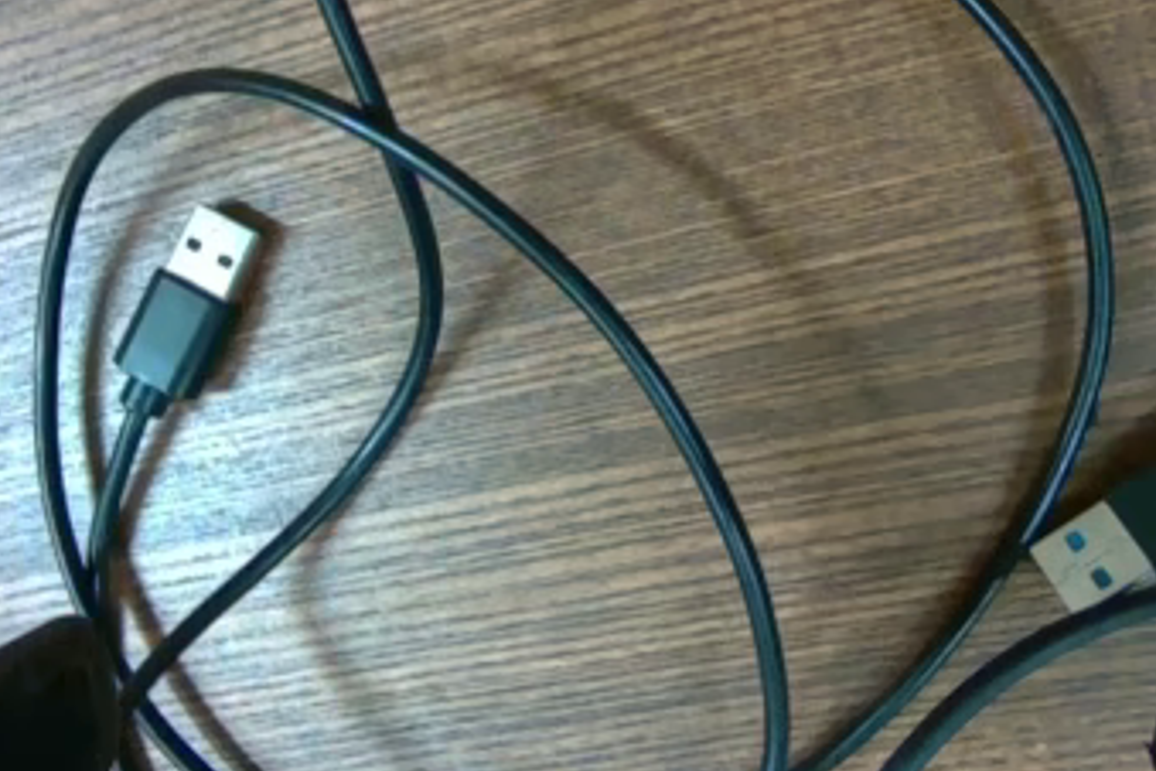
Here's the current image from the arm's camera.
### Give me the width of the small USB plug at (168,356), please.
Roughly 15 mm.

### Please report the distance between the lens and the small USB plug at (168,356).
It's roughly 178 mm from the lens.

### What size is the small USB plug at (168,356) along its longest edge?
Estimated 34 mm.

